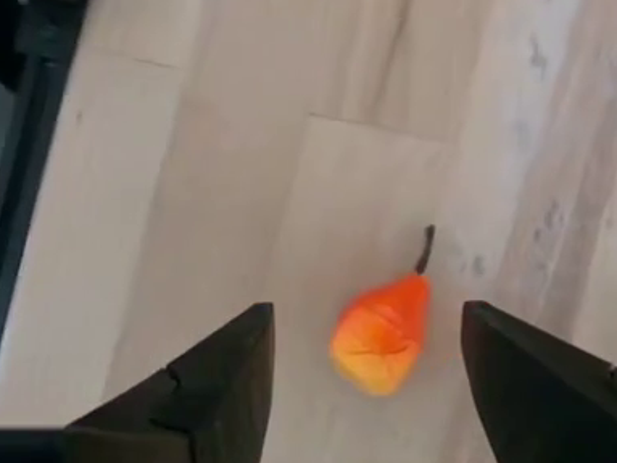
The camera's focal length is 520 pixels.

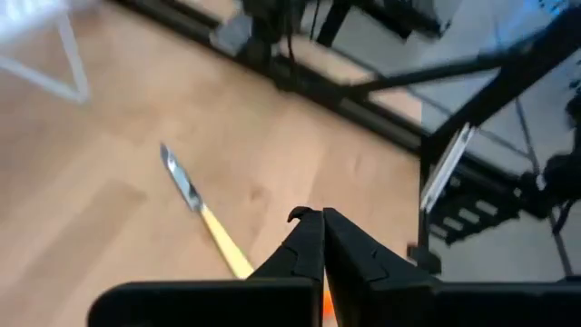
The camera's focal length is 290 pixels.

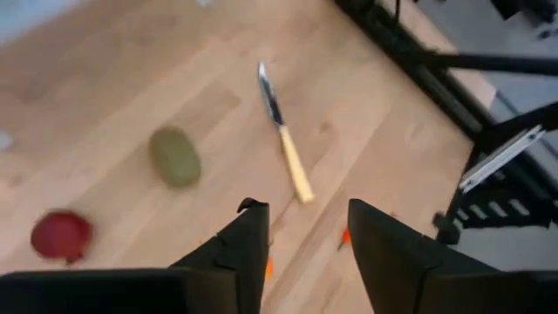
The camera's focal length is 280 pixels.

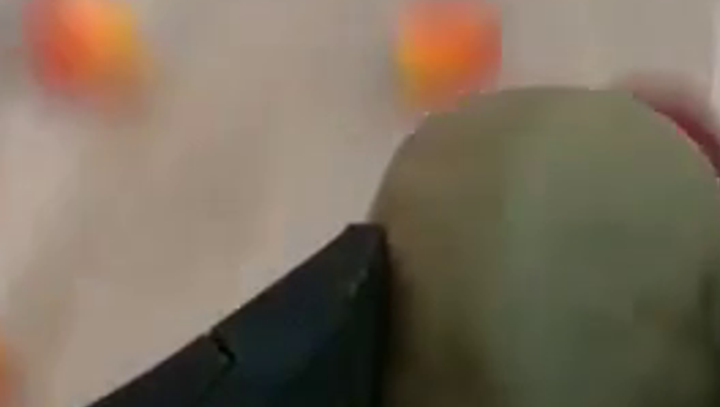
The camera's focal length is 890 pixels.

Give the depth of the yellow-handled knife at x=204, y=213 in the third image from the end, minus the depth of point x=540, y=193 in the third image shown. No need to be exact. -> -22 cm
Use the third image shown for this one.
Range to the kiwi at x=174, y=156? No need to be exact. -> 30 cm
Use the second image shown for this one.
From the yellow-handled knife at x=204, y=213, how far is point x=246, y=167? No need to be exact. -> 9 cm
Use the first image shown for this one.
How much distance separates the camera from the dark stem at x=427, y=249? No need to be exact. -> 16 cm
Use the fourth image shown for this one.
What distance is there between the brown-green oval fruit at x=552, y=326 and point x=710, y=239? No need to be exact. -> 2 cm
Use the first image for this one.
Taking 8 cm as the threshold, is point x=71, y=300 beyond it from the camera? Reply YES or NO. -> YES
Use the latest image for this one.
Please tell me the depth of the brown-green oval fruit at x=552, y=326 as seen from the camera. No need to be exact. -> 9 cm
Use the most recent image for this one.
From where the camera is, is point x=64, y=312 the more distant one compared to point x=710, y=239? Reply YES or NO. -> YES
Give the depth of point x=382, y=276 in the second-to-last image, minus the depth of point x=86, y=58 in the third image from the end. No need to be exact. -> -34 cm
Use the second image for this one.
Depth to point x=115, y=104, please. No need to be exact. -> 40 cm
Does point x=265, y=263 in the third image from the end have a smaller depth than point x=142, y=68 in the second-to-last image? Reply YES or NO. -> YES
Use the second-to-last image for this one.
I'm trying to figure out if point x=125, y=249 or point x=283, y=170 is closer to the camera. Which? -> Point x=125, y=249
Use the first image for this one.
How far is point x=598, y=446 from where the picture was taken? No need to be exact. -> 6 cm
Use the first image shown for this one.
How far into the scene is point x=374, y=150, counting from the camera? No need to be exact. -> 17 cm
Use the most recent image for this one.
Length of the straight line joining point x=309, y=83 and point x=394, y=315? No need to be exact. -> 21 cm
